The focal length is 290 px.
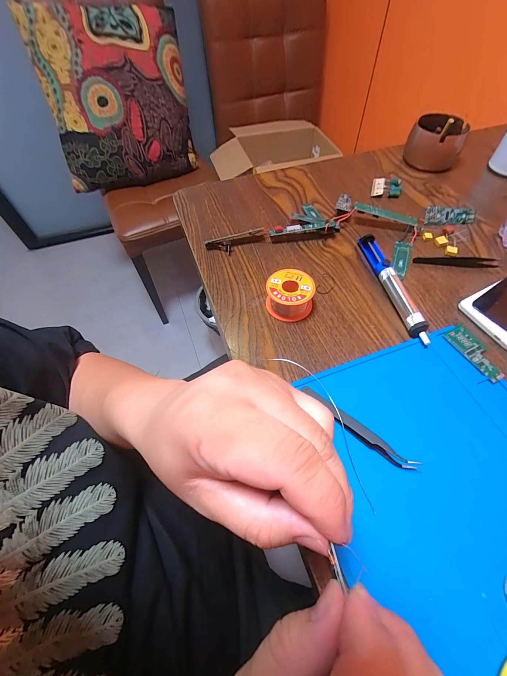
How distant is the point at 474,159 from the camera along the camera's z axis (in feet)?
1.793

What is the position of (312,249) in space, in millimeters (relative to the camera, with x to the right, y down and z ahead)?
(83, -114, 410)

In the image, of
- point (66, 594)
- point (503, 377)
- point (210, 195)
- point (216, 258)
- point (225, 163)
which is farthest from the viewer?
point (225, 163)

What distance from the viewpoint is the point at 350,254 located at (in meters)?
0.403

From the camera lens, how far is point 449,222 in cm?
43.3

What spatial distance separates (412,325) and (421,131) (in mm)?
392

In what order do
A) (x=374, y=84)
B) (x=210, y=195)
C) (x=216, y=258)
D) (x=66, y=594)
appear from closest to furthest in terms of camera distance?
1. (x=66, y=594)
2. (x=216, y=258)
3. (x=210, y=195)
4. (x=374, y=84)

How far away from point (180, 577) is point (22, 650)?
11.9 centimetres

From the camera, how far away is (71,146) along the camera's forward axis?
101.7 cm

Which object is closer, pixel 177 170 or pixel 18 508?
pixel 18 508

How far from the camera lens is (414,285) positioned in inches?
14.20

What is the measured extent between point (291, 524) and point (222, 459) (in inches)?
1.64

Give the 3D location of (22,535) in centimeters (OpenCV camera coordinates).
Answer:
(-16.3, 14.2, 19.0)

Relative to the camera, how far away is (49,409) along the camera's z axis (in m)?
0.235

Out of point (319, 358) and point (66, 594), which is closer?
point (66, 594)

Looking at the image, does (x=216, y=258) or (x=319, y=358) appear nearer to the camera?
(x=319, y=358)

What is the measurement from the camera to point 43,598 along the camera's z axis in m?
0.183

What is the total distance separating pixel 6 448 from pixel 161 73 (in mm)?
1184

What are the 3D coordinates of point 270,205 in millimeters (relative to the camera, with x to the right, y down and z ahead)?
(29, -193, 471)

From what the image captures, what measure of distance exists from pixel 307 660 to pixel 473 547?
0.637 ft

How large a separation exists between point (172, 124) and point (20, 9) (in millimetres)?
401

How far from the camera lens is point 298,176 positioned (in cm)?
52.6

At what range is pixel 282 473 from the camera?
0.101m
